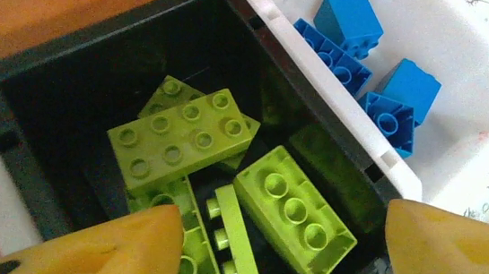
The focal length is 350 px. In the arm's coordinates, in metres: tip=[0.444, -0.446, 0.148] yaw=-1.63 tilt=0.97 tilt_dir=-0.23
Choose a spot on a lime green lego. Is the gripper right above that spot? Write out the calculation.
Lime green lego: at (279, 197)
Spot straight below the gripper: (243, 247)
Offset right in the image: about 0.017 m
Offset up in the image: about 0.023 m
Image right, in the arm's axes = (cos(yaw), sin(yaw)) = (cos(-1.63), sin(-1.63)) = (-0.059, -0.998)
Image up, in the arm's axes = (-sin(yaw), cos(yaw)) = (0.998, -0.059)
Move = offset right * image right + offset up * image up = 0.017 * (-0.059, -0.998) + 0.023 * (0.998, -0.059) = (0.022, -0.018) m
New position = tip + move = (0.444, -0.446) + (0.022, -0.018) = (0.466, -0.464) m
Distance to move = sqrt(0.022^2 + (-0.018)^2) = 0.028 m
Lined up (within 0.02 m)? 0.028 >= 0.02, so no
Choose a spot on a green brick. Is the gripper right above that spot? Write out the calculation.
Green brick: at (160, 148)
Spot straight below the gripper: (243, 247)
Offset right in the image: about -0.044 m
Offset up in the image: about 0.042 m
Image right, in the arm's axes = (cos(yaw), sin(yaw)) = (cos(-1.63), sin(-1.63)) = (-0.059, -0.998)
Image up, in the arm's axes = (-sin(yaw), cos(yaw)) = (0.998, -0.059)
Move = offset right * image right + offset up * image up = -0.044 * (-0.059, -0.998) + 0.042 * (0.998, -0.059) = (0.045, 0.041) m
New position = tip + move = (0.444, -0.446) + (0.045, 0.041) = (0.489, -0.405) m
Distance to move = sqrt(0.045^2 + 0.041^2) = 0.061 m
Lined up (within 0.02 m)? 0.061 >= 0.02, so no
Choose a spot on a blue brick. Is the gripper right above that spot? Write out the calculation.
Blue brick: at (393, 116)
Spot straight below the gripper: (243, 247)
Offset right in the image: about 0.085 m
Offset up in the image: about 0.070 m
Image right, in the arm's axes = (cos(yaw), sin(yaw)) = (cos(-1.63), sin(-1.63)) = (-0.059, -0.998)
Image up, in the arm's axes = (-sin(yaw), cos(yaw)) = (0.998, -0.059)
Move = offset right * image right + offset up * image up = 0.085 * (-0.059, -0.998) + 0.070 * (0.998, -0.059) = (0.065, -0.089) m
New position = tip + move = (0.444, -0.446) + (0.065, -0.089) = (0.509, -0.535) m
Distance to move = sqrt(0.065^2 + (-0.089)^2) = 0.110 m
Lined up (within 0.02 m)? 0.110 >= 0.02, so no
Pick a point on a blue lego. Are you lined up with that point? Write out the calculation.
Blue lego: at (344, 18)
Spot straight below the gripper: (243, 247)
Offset right in the image: about 0.064 m
Offset up in the image: about 0.146 m
Image right, in the arm's axes = (cos(yaw), sin(yaw)) = (cos(-1.63), sin(-1.63)) = (-0.059, -0.998)
Image up, in the arm's axes = (-sin(yaw), cos(yaw)) = (0.998, -0.059)
Move = offset right * image right + offset up * image up = 0.064 * (-0.059, -0.998) + 0.146 * (0.998, -0.059) = (0.142, -0.072) m
New position = tip + move = (0.444, -0.446) + (0.142, -0.072) = (0.586, -0.518) m
Distance to move = sqrt(0.142^2 + (-0.072)^2) = 0.159 m
Lined up (within 0.02 m)? 0.159 >= 0.02, so no
